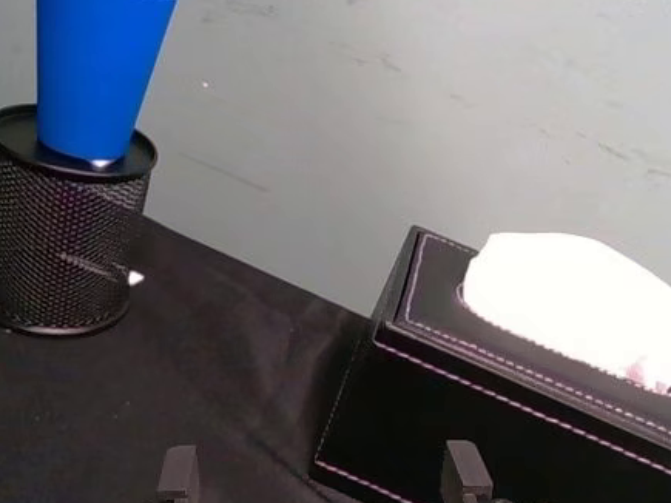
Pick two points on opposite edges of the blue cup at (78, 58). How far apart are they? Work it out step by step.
True size: about 5.0 cm
Opposite edges: (37, 47), (148, 79)
Apparent size = sqrt((148 - 37)^2 + (79 - 47)^2) = 116 px
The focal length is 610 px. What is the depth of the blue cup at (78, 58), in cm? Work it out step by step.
Depth = focal length * true size / apparent size = 610 * 5.0 / 116 = 26.3 cm
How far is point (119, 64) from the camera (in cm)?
26.9
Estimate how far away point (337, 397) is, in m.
0.347
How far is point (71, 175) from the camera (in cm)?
27.3
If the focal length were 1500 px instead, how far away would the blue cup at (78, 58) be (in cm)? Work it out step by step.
Depth = focal length * true size / apparent size = 1500 * 5.0 / 116 = 64.7 cm
